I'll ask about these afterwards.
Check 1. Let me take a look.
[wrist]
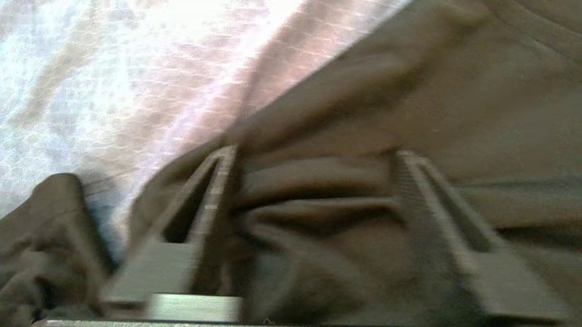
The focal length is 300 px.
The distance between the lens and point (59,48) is 0.189 m.
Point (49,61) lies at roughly 0.189 m from the camera.
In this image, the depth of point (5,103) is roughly 0.190 m.
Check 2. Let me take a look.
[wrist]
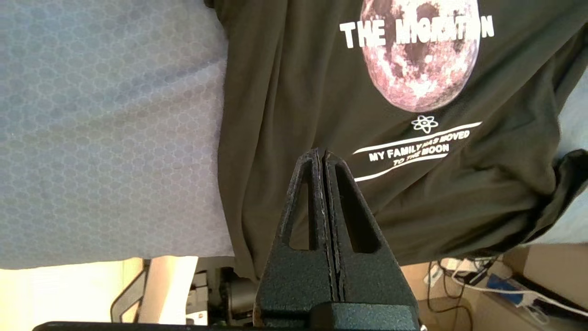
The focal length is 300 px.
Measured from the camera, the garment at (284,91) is 0.211 m away.
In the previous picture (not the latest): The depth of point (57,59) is 0.189 m.
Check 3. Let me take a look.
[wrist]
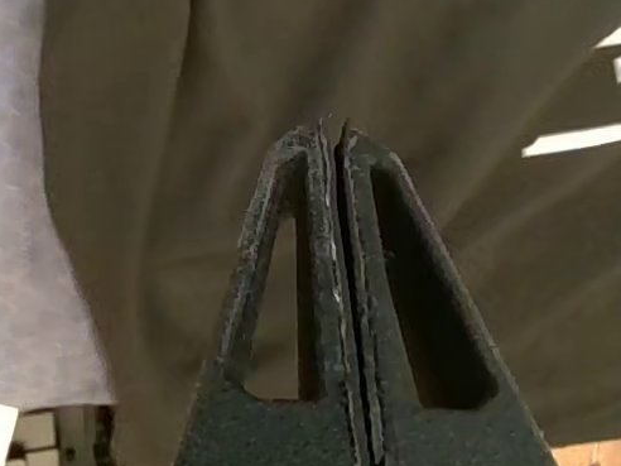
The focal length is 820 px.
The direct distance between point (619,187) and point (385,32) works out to 0.088 m.
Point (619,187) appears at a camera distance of 0.226 m.
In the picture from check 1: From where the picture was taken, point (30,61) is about 0.192 m away.
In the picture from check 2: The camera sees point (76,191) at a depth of 0.195 m.
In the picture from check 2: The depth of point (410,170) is 0.281 m.
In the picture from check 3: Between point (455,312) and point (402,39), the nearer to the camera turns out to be point (455,312).
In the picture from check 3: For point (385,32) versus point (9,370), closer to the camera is point (385,32).
